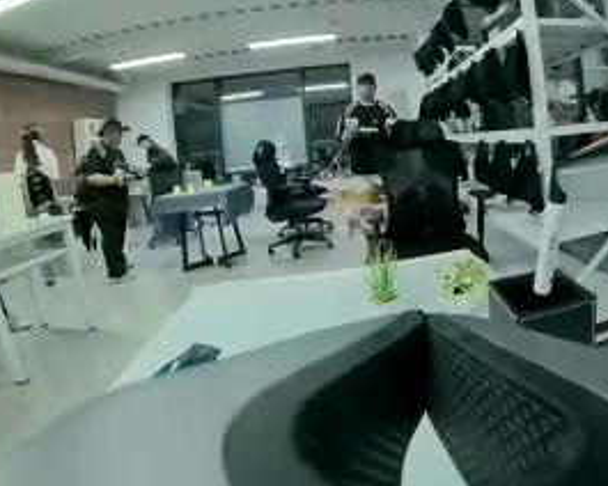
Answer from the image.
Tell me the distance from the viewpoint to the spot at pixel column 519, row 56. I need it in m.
0.90 m
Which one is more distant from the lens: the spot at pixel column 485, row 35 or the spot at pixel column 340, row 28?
the spot at pixel column 340, row 28
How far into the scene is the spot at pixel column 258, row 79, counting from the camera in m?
4.21 m
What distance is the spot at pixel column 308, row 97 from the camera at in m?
4.18 m
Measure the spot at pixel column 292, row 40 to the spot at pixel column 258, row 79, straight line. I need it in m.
0.67 m
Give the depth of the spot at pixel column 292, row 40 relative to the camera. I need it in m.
3.87 m
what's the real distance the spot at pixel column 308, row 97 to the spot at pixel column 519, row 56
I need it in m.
3.56 m
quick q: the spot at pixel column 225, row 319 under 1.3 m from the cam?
yes
